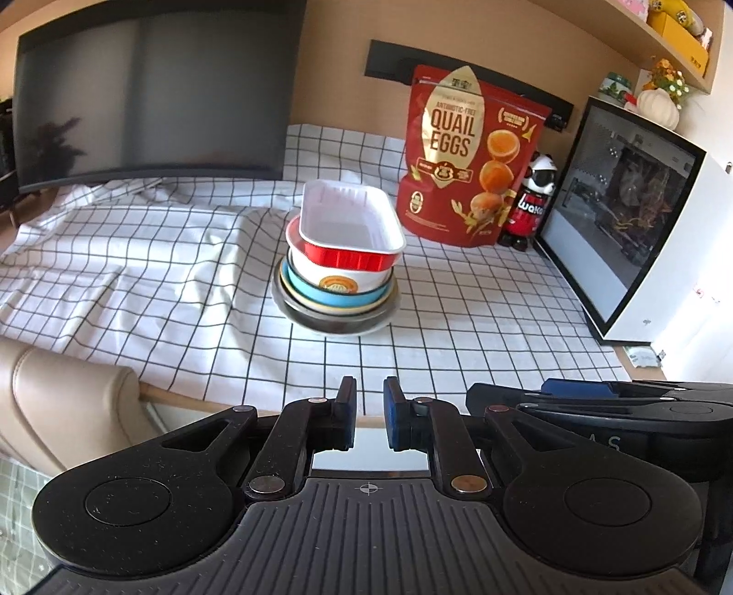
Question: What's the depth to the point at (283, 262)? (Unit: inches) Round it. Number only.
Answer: 18

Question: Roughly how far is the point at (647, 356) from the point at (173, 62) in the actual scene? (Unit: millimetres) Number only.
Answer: 1140

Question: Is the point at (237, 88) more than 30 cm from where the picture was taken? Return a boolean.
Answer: true

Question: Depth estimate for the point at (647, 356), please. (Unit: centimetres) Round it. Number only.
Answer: 55

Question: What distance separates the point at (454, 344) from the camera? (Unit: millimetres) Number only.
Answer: 503

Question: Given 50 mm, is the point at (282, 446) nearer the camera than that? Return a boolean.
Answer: false

